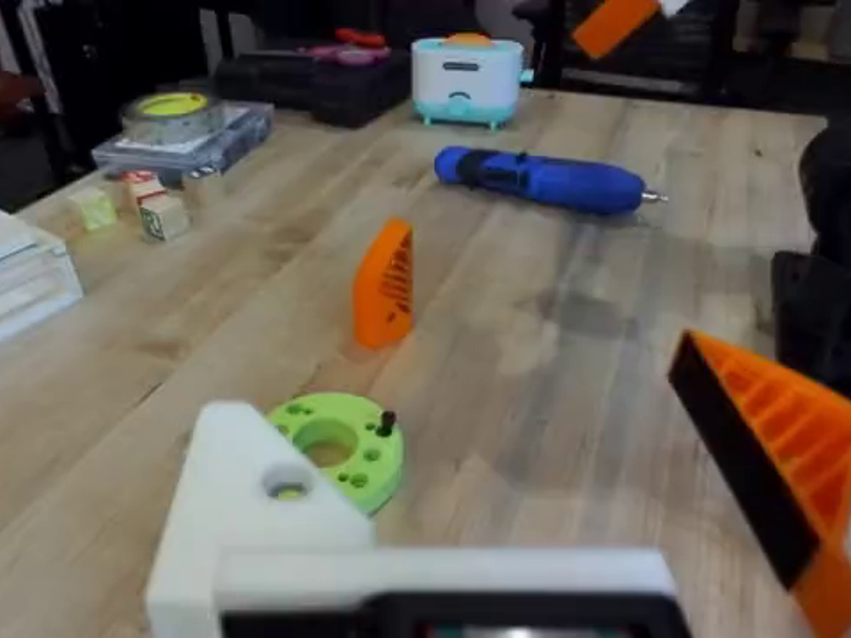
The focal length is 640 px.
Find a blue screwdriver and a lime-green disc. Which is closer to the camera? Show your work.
Blue screwdriver: at (593, 186), depth: about 59.2 cm
Lime-green disc: at (335, 426), depth: about 38.2 cm
Depths: 38.2 < 59.2
Answer: lime-green disc
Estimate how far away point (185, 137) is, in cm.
70.5
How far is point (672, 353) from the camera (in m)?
0.450
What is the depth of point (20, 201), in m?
2.616
